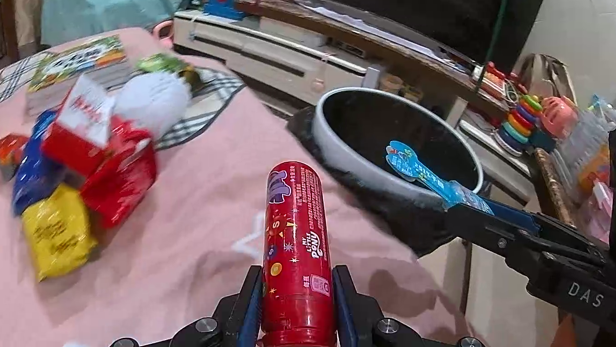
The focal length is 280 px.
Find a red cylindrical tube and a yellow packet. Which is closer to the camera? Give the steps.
Red cylindrical tube: at (298, 315), depth ≈ 9.1 cm
Yellow packet: at (62, 243), depth ≈ 12.4 cm
Depths: 9.1 < 12.4
Closer: red cylindrical tube
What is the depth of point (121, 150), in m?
0.15
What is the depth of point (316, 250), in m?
0.11
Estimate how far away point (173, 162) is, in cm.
22.8
